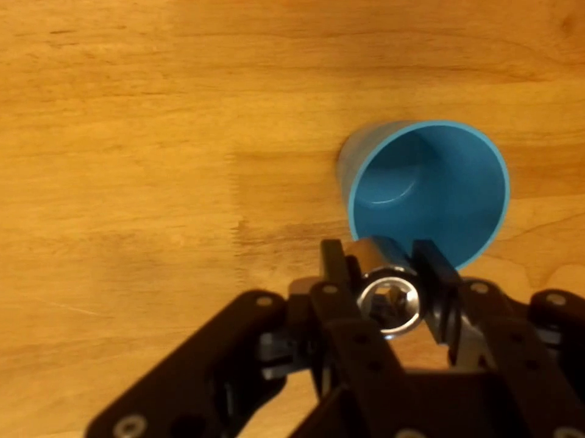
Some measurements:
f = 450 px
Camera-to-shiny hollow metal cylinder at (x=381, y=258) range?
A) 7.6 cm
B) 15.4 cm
B)
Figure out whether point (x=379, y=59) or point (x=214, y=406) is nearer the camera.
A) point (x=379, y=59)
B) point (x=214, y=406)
B)
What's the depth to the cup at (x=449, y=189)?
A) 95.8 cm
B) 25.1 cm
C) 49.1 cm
B)
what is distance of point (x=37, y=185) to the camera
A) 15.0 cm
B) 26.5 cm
B)
